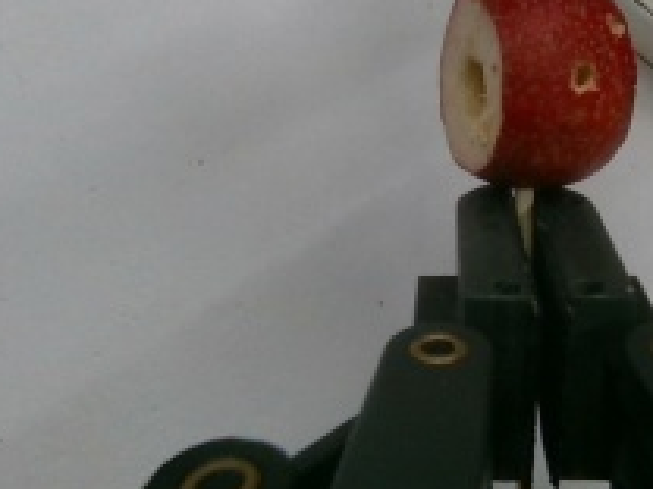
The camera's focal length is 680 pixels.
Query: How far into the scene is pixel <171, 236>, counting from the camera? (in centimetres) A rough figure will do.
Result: 15
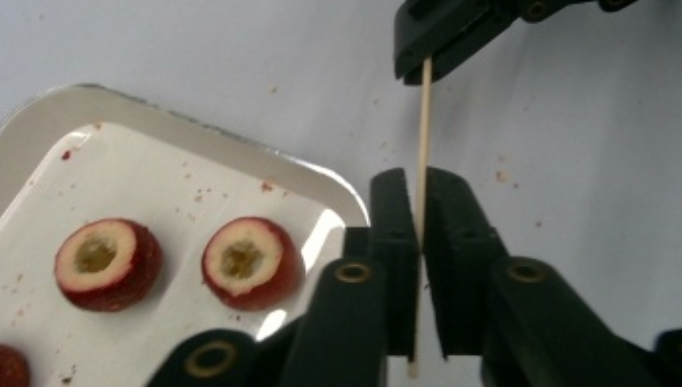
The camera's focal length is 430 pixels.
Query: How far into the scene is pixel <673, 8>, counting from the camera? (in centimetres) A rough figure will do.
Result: 18
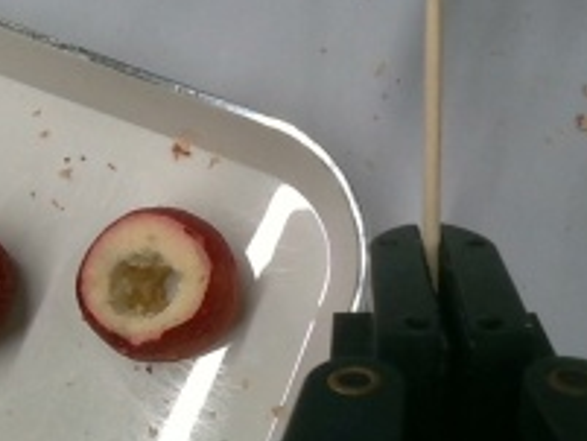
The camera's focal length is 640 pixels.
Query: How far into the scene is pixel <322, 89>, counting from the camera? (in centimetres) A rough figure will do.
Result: 15
